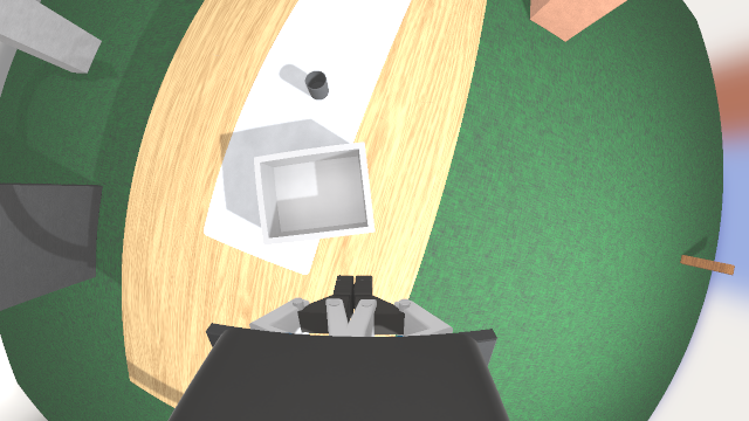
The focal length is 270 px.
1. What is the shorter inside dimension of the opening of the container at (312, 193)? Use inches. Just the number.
4.1
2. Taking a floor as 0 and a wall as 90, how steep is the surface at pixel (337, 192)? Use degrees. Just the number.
0
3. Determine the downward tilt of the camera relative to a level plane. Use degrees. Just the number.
85
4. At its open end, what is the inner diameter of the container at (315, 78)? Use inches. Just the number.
1.2
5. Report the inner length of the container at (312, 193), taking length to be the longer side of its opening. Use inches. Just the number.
5.4
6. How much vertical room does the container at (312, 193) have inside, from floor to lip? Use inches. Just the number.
2.6
